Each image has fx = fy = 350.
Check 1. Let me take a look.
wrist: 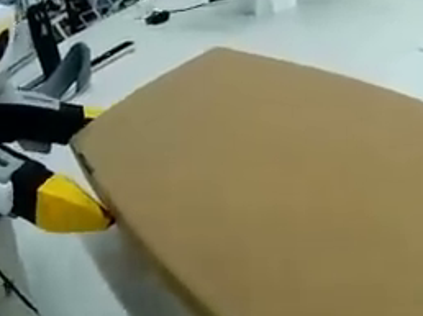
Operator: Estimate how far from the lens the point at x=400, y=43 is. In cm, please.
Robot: 46.8
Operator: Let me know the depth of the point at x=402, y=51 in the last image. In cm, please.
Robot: 44.1
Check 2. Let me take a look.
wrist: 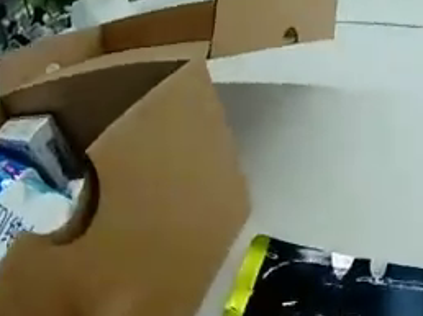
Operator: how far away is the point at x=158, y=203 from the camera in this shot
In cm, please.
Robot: 12.4
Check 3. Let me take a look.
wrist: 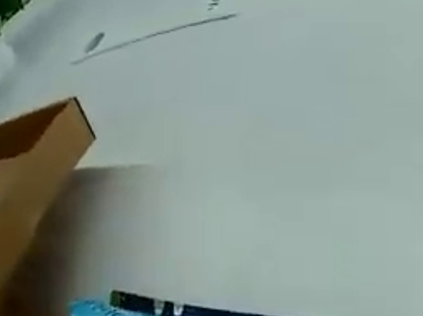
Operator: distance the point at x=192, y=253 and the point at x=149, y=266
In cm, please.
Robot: 3.8
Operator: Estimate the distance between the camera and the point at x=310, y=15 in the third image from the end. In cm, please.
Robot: 67.8
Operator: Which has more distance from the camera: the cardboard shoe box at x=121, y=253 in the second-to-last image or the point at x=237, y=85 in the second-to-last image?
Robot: point at x=237, y=85 in the second-to-last image
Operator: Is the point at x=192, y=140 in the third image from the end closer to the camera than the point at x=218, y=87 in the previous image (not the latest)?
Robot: Yes.
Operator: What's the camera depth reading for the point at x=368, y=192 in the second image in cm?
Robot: 16.9
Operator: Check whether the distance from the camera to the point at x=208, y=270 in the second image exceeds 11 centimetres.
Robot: Yes.
